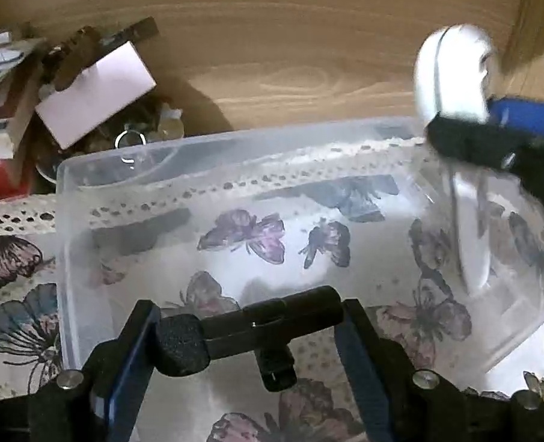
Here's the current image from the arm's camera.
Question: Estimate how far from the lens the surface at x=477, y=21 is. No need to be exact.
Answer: 333 millimetres.

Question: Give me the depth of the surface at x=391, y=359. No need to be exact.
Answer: 82 millimetres.

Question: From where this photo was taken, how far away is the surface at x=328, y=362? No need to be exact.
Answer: 182 millimetres.

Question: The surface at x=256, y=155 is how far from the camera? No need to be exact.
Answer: 225 millimetres.

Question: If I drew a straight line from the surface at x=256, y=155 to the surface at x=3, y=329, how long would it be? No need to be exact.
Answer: 182 millimetres.

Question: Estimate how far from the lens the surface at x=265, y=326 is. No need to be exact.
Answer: 104 millimetres.

